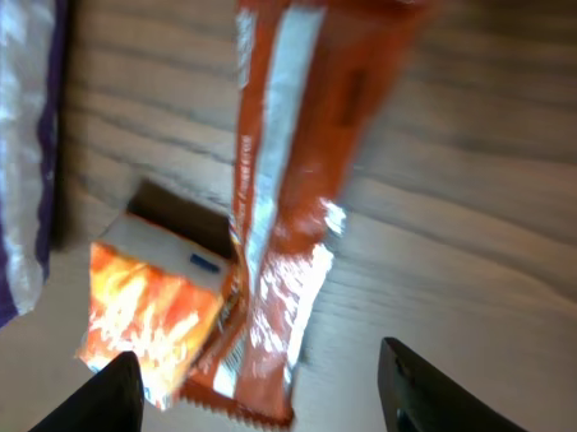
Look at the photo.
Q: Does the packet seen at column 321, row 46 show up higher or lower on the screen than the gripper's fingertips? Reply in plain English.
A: The packet seen at column 321, row 46 is higher in the 2D image.
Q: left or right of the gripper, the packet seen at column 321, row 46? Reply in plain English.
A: Confirmed: right.
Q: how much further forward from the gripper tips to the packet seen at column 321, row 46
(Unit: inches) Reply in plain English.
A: Approx. 1.6 in.
